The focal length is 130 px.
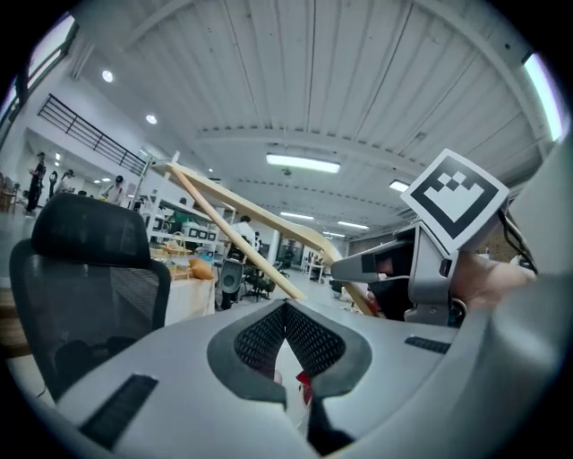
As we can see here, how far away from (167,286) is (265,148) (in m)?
2.684

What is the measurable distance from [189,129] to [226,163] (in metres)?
1.235

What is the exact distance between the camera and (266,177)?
351.3 centimetres

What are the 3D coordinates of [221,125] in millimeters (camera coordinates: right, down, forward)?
(-1111, -1828, 1849)

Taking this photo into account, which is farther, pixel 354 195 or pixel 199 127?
pixel 354 195

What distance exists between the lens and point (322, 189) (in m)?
3.602

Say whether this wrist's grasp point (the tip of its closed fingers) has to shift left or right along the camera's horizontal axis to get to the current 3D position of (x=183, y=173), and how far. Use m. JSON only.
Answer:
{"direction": "left", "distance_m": 0.151}

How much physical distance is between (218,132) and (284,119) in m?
1.210

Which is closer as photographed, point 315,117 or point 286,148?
point 315,117

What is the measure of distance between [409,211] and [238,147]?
4.681m

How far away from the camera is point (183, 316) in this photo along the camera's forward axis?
2.546 ft

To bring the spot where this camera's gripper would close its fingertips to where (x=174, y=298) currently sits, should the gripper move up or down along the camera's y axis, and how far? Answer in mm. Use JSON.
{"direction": "down", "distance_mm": 386}

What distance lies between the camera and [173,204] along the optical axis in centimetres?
144.9

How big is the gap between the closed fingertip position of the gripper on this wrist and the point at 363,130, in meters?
2.337

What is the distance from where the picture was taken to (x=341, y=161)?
2321mm

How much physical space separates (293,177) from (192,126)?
2448 millimetres

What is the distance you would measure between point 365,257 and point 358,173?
3.065 meters

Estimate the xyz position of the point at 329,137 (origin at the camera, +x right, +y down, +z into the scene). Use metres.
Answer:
(0.663, -1.460, 1.794)

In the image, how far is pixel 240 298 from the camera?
2536 millimetres

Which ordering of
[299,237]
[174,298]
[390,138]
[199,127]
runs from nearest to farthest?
[299,237], [174,298], [390,138], [199,127]

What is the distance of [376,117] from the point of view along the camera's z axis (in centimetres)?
124.9

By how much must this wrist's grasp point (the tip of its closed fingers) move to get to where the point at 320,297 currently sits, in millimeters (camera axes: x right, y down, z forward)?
(987, 1814, 3479)

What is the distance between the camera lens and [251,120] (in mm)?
1730

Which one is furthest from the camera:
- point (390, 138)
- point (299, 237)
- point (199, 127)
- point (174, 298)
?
point (199, 127)

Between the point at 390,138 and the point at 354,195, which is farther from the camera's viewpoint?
the point at 354,195

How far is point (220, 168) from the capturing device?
3111 mm

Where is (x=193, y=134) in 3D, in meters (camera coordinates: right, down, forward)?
(-1.792, -1.888, 1.991)
